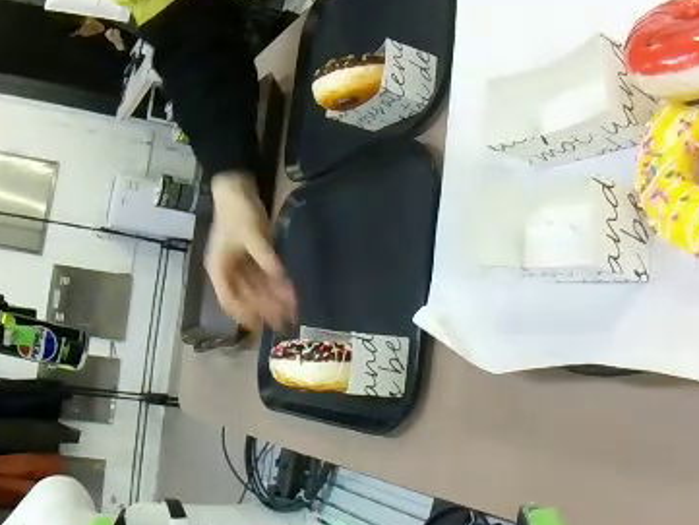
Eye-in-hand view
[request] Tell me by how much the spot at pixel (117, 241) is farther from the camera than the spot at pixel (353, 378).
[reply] 366 centimetres.
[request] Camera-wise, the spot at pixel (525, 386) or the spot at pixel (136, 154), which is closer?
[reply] The spot at pixel (525, 386).
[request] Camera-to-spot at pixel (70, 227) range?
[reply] 412 centimetres.
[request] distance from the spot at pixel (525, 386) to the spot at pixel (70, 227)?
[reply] 410 centimetres.
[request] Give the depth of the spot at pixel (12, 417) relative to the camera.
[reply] 372 centimetres.
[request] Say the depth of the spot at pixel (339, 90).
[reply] 63 centimetres.
